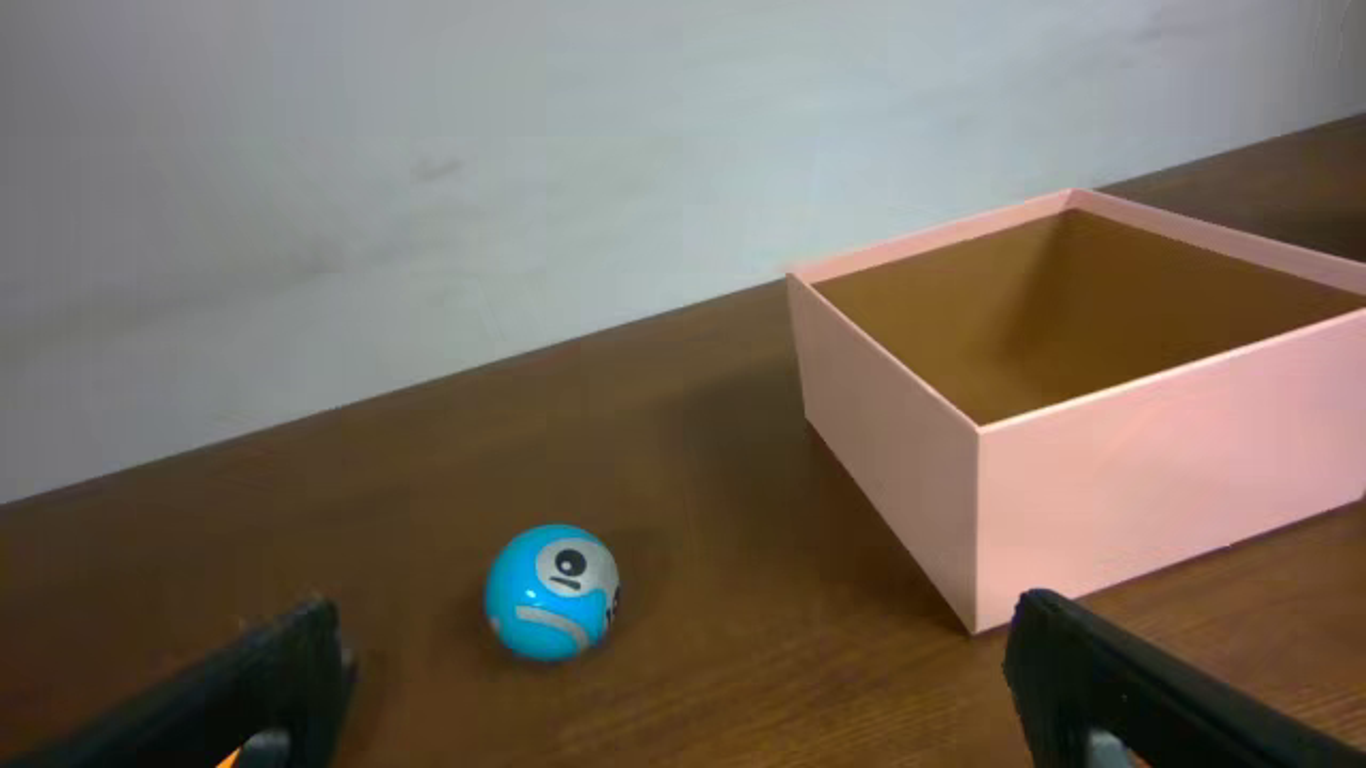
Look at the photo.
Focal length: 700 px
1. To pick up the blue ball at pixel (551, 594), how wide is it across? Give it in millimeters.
About 56 mm
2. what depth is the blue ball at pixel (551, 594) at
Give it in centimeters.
About 28.5 cm
